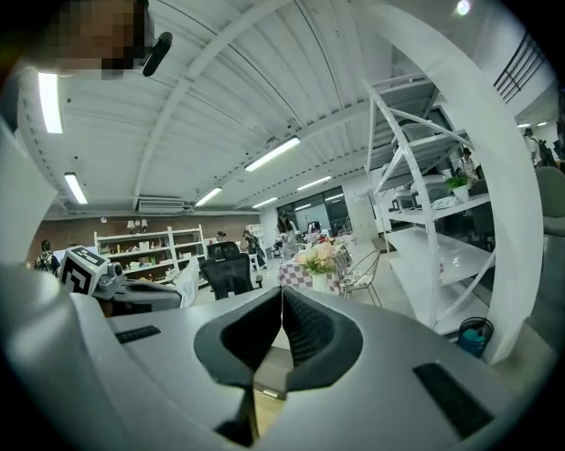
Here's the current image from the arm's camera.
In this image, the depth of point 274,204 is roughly 16.3 ft.
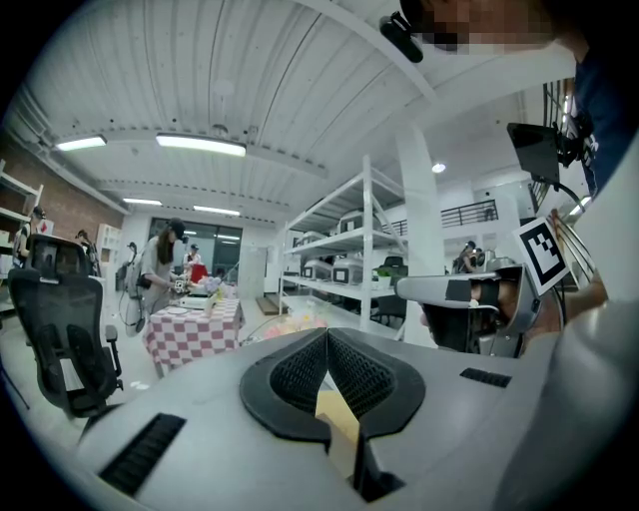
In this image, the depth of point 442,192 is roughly 17.2 ft.
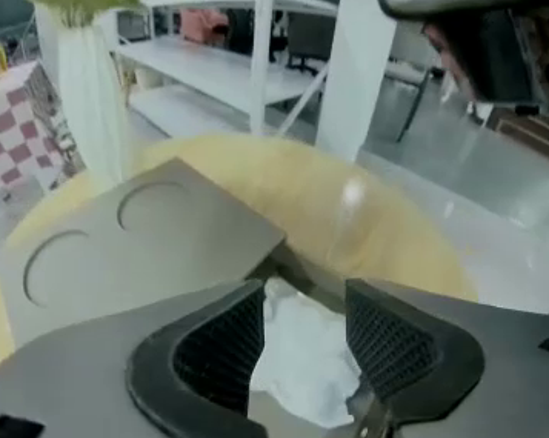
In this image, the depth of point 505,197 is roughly 3.4 ft.
